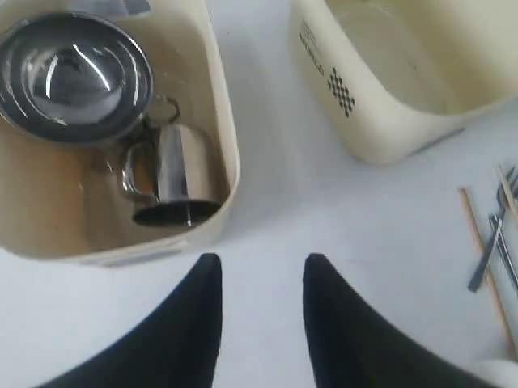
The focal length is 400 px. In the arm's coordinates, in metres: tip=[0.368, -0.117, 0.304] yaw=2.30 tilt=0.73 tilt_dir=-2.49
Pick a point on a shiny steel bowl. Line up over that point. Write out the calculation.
Shiny steel bowl: pixel (76, 86)
Going straight down, the gripper lands at: (239, 316)
Error right in the picture ≈ -0.135 m
Error up in the picture ≈ 0.167 m
Picture right, in the arm's axes = (cos(yaw), sin(yaw)) = (cos(2.30), sin(2.30)) = (-0.666, 0.746)
Picture up, in the arm's axes = (-sin(yaw), cos(yaw)) = (-0.746, -0.666)
Move = error right × picture right + error up × picture up = -0.135 × (-0.666, 0.746) + 0.167 × (-0.746, -0.666) = (-0.035, -0.212) m
Target = tip + move = (0.368, -0.117) + (-0.035, -0.212) = (0.333, -0.329) m
Length of the move = √((-0.035)² + (-0.212)²) = 0.215 m
Already lined up (within 0.02 m)? 0.215 ≥ 0.02, so no
